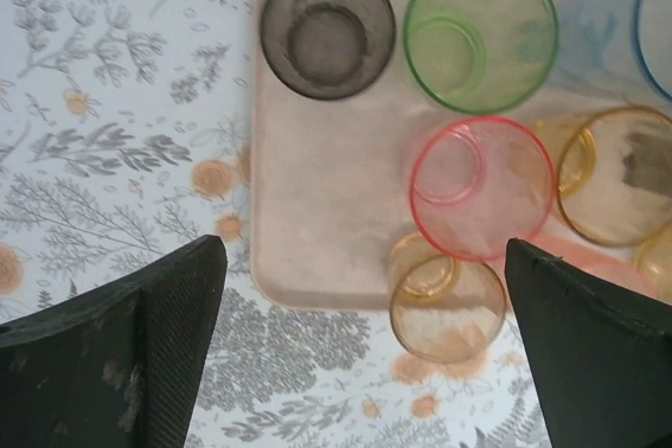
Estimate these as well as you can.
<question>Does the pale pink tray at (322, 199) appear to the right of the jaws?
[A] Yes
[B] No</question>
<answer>[B]</answer>
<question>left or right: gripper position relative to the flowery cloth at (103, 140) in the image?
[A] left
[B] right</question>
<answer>[B]</answer>
